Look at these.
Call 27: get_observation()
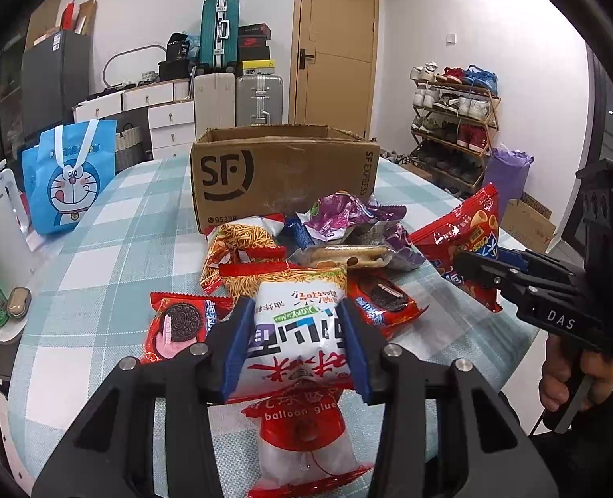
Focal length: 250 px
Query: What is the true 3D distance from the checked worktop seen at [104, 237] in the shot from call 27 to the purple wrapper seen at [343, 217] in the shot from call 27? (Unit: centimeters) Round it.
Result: 35 centimetres
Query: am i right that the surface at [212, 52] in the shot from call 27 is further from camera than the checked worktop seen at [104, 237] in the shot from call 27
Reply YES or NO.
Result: YES
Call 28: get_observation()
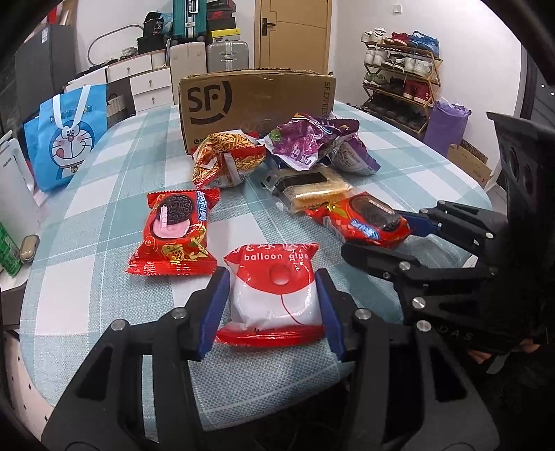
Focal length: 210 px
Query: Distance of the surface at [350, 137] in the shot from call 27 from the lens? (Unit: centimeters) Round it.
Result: 33 centimetres
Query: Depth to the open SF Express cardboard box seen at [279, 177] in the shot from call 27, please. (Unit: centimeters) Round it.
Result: 28 centimetres
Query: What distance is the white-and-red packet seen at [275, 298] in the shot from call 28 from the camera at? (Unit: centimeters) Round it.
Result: 10 centimetres
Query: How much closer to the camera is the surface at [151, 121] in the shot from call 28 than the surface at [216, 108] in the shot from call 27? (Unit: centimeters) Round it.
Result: 128 centimetres
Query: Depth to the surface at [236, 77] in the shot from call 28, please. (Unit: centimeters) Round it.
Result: 24 centimetres
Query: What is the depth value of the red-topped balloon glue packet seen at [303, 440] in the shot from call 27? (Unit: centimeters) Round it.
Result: 11 centimetres
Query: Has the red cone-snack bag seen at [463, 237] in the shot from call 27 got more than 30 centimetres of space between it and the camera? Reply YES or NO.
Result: NO
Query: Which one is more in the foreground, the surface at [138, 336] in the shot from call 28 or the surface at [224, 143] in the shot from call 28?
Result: the surface at [138, 336] in the shot from call 28
